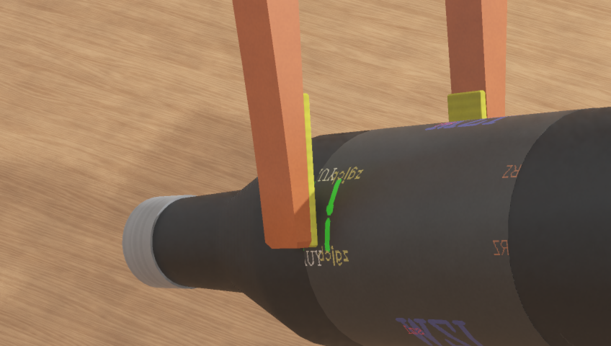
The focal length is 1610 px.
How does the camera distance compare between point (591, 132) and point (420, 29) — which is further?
point (420, 29)

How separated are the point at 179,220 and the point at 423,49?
145.1cm

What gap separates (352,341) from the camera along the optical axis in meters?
0.427

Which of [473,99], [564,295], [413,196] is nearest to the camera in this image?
[564,295]

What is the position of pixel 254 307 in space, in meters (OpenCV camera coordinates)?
(-0.050, 0.132, 1.579)

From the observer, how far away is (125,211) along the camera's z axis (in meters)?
1.703

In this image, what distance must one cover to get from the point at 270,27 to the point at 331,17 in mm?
1590

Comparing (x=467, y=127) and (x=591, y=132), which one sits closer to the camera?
(x=591, y=132)

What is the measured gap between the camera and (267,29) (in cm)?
40.6

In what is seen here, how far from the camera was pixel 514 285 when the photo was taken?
35.9 centimetres

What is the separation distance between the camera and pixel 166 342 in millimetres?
1545

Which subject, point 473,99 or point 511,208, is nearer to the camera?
point 511,208

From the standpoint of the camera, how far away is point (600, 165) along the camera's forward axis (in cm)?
34.2

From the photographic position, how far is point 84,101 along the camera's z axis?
186.3 cm

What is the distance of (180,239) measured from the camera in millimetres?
491

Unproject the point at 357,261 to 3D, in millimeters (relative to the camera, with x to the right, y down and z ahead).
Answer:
(13, 22, 400)

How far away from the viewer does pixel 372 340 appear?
41.8 cm

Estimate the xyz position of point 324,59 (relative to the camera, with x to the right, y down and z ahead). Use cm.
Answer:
(2.3, -13.5, 191.6)

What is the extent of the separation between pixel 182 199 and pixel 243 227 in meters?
0.068

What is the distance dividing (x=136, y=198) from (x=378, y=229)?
1.341 metres

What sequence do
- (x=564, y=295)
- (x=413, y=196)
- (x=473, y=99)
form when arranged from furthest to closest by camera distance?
(x=473, y=99) → (x=413, y=196) → (x=564, y=295)

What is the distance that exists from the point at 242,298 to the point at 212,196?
110.4 centimetres

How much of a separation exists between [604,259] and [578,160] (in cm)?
2.4
